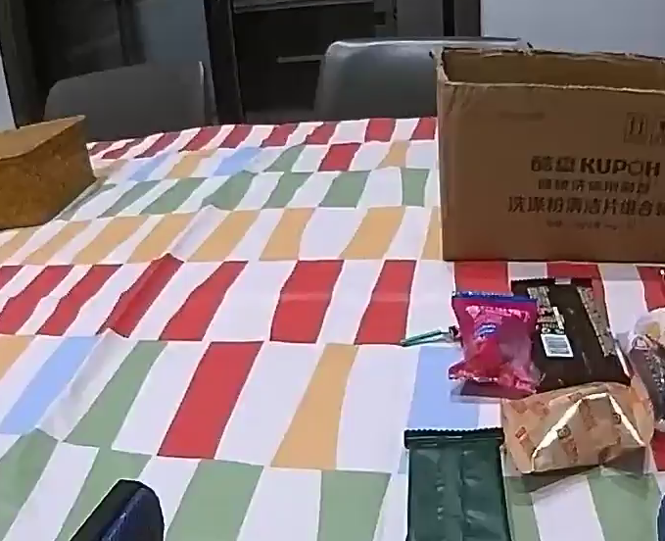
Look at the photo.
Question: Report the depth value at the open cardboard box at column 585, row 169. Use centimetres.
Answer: 42.8 centimeters

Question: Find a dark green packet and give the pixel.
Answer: column 457, row 516

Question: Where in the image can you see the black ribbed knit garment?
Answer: no black ribbed knit garment visible

